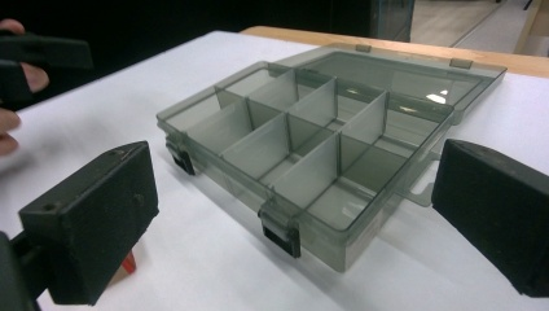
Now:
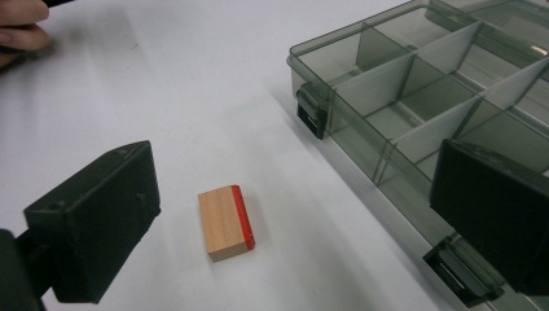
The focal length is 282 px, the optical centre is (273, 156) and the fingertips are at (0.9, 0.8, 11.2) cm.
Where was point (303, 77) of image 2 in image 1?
[168, 132]
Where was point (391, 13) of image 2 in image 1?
[237, 77]
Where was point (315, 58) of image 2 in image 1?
[181, 120]
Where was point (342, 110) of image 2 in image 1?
[198, 149]
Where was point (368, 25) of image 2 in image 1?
[220, 88]
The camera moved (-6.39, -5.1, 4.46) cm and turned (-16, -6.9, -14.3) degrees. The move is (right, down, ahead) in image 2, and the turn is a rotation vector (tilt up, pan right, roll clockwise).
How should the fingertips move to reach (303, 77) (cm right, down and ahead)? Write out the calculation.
In image 1: (168, 132)
Lens distortion: small
Corrected for the turn = (168, 132) rotated by (16, 6.9, 14.3) degrees = (218, 29)
Disparity in x = 218 - 303 = -85 px
Pixels from centre = 218 - 273 = -55 px
Depth = (focal length * move right - pixels from centre * move ahead) / disparity = (282 * (-6.39) - (-55) * 4.46) / (-85) = (-1801.98 - (-245.3)) / (-85) = -1556.68 / (-85) = 18.3 cm
Right of the camera = (x - centre x) * depth / focal length = (303 - 273) * 18.3 / 282 = 1.9 cm
Down from the camera = (y - centre y) * depth / focal length = (77 - 156) * 18.3 / 282 = -5.1 cm
Offset = (right, down, depth) - fingertips = (1.9, -5.1, 18.3) - (0.9, 0.8, 11.2) = (1.0, -5.9, 7.1) cm
Between the fingers? no
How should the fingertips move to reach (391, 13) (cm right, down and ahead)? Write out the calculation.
In image 1: (237, 77)
Lens distortion: small
Corrected for the turn = (237, 77) rotated by (16, 6.9, 14.3) degrees = (302, -20)
Disparity in x = 302 - 391 = -89 px
Pixels from centre = 302 - 273 = 29 px
Depth = (focal length * move right - pixels from centre * move ahead) / disparity = (282 * (-6.39) - 29 * 4.46) / (-89) = (-1801.98 - 129.34) / (-89) = -1931.32 / (-89) = 21.7 cm
Right of the camera ≈ 9.2 cm
Down from the camera ≈ -11.1 cm
Offset = (right, down, depth) - fingertips = (9.2, -11.1, 21.7) - (0.9, 0.8, 11.2) = (8.3, -11.9, 10.5) cm
Between the fingers? no
